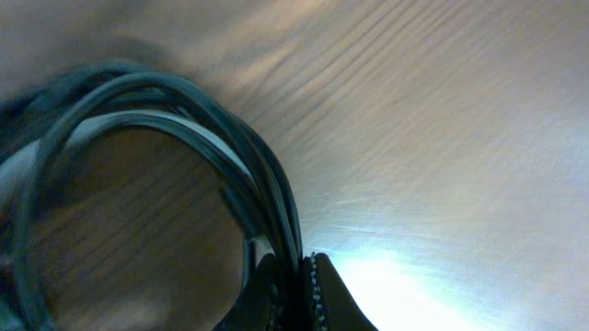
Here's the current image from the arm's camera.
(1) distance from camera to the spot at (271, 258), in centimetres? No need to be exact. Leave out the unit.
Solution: 9
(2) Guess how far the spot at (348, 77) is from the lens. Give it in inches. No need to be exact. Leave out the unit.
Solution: 5
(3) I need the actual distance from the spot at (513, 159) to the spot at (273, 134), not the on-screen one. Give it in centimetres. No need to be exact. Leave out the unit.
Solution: 12
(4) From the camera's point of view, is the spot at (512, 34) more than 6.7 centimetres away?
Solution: Yes
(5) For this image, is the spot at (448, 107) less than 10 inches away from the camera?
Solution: Yes
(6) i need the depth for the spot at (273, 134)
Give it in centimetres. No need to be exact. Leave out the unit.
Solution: 13
